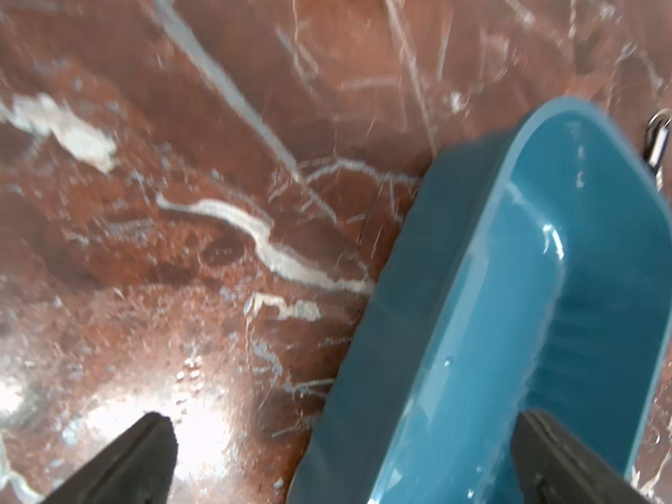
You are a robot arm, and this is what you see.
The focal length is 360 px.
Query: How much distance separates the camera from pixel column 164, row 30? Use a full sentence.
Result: Pixel column 164, row 30 lies at roughly 13 centimetres from the camera.
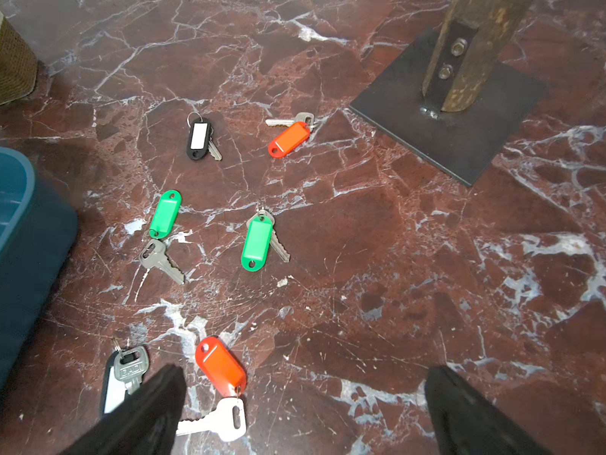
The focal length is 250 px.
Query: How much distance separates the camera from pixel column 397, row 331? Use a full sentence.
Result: Pixel column 397, row 331 lies at roughly 20 centimetres from the camera.
